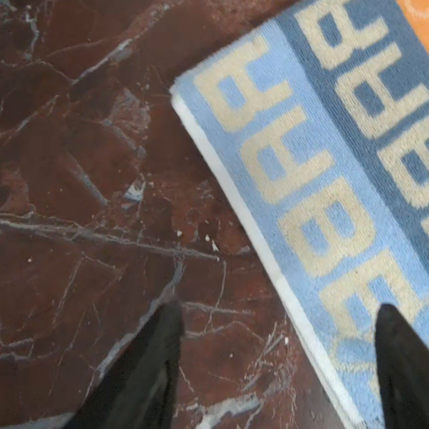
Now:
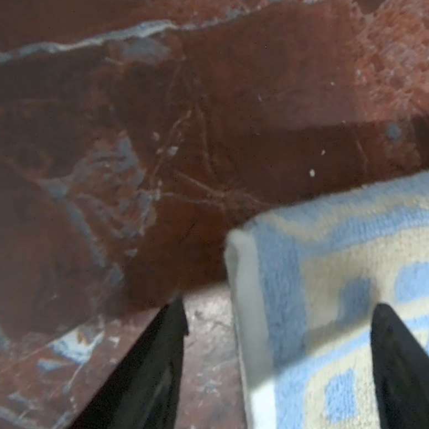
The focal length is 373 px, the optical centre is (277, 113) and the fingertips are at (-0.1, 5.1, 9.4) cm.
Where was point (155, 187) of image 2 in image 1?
[145, 105]
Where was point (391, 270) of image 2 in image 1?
[241, 70]
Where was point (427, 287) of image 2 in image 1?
[273, 77]
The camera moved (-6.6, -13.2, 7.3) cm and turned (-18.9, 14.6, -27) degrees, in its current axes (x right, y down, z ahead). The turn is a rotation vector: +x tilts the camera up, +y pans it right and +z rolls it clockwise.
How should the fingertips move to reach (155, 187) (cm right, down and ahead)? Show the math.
Same point in image 1: (145, 105)
Lens distortion: small
With the camera's turn undone = (145, 105) rotated by (18.9, -14.6, 27) degrees = (64, -132)
Disparity in y = -132 - 187 = -319 px
Pixels from centre = -132 - 113 = -245 px
Depth = (focal length * move down - pixels from centre * move ahead) / disparity = (373 * (-13.2) - (-245) * 7.3) / (-319) = (-4923.6 - (-1788.5)) / (-319) = -3135.1 / (-319) = 9.8 cm
Right of the camera = (x - centre x) * depth / focal length = (155 - 277) * 9.8 / 373 = -3.2 cm
Down from the camera = (y - centre y) * depth / focal length = (187 - 113) * 9.8 / 373 = 1.9 cm
From the fingertips = (right, down, depth) - fingertips = (-3.2, 1.9, 9.8) - (-0.1, 5.1, 9.4) = (-3.1, -3.2, 0.4) cm
Between the fingers? no
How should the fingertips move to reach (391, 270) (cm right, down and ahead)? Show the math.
Same point in image 1: (241, 70)
Lens distortion: small
With the camera's turn undone = (241, 70) rotated by (18.9, -14.6, 27) degrees = (194, -106)
Disparity in y = -106 - 270 = -376 px
Pixels from centre = -106 - 113 = -219 px
Depth = (focal length * move down - pixels from centre * move ahead) / disparity = (373 * (-13.2) - (-219) * 7.3) / (-376) = (-4923.6 - (-1598.7)) / (-376) = -3324.9 / (-376) = 8.8 cm
Right of the camera ≈ 2.7 cm
Down from the camera ≈ 3.5 cm
From the fingertips = (right, down, depth) - fingertips = (2.7, 3.5, 8.8) - (-0.1, 5.1, 9.4) = (2.8, -1.6, -0.6) cm
Between the fingers? maybe
